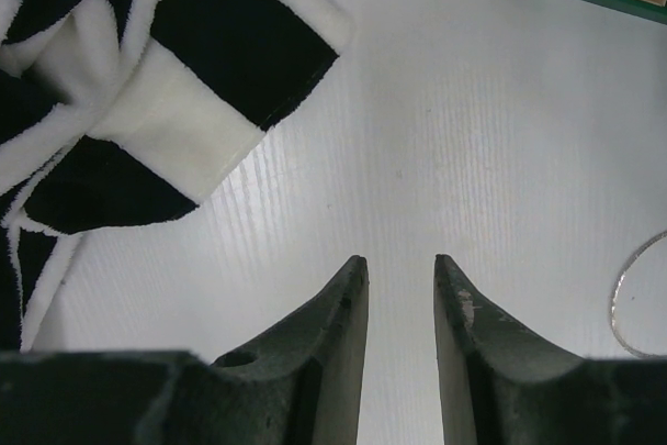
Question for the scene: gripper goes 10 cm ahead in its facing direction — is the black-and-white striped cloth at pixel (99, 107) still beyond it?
No.

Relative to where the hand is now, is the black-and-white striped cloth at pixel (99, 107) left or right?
Left.

